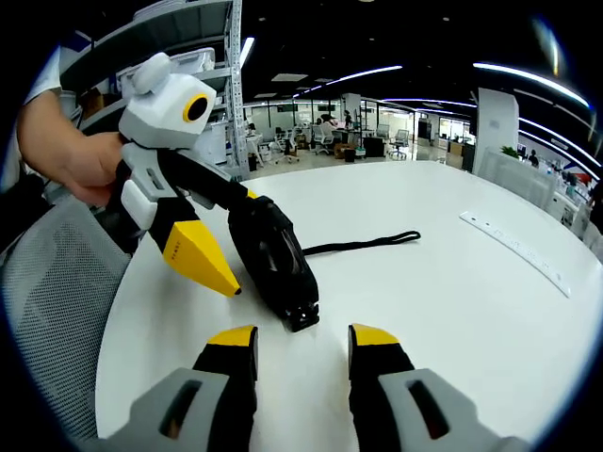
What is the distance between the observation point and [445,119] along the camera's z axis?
4458 mm

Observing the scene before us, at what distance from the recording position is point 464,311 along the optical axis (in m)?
0.14

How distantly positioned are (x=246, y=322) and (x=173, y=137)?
0.17 metres

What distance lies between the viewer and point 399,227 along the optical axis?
0.28 meters

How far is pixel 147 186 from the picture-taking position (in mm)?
88

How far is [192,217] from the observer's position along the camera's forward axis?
10.3 centimetres

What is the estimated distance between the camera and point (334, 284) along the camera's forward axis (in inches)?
7.50

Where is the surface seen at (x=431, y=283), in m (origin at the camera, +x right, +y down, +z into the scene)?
(0.134, 0.053, 0.175)

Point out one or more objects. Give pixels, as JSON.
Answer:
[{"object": "mesh chair", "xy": [47, 301]}]

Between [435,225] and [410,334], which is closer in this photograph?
[410,334]

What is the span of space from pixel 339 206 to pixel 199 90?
0.29 meters

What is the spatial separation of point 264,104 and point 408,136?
4.40 metres

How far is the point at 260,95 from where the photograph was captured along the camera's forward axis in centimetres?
487.6

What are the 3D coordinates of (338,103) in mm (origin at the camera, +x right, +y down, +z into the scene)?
(1039, -4043, 5144)

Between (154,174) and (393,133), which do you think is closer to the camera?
(154,174)

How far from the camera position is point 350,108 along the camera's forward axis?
507.2 cm

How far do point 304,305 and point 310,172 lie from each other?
493 mm
